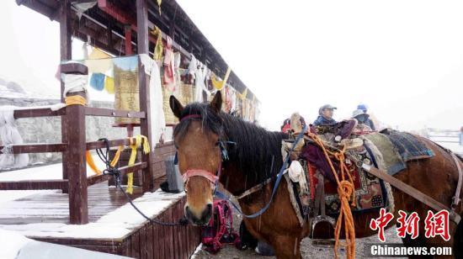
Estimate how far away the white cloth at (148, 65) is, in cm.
419.9
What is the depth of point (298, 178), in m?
2.320
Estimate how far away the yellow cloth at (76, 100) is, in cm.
248.8
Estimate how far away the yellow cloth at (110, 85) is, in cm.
565.6
